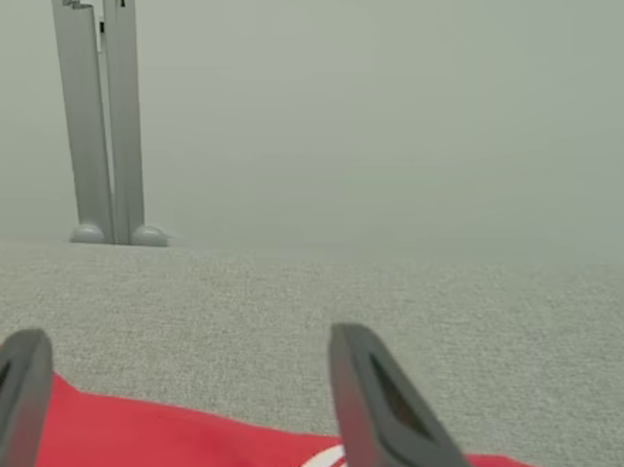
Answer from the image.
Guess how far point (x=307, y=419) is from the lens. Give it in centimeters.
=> 30.3 cm
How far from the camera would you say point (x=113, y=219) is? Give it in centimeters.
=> 75.7 cm
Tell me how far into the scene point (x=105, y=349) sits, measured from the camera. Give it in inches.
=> 13.1 in
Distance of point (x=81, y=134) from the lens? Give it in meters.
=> 0.710 m
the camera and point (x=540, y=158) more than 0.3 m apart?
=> Yes
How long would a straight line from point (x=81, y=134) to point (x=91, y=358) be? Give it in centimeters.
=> 44.1 cm
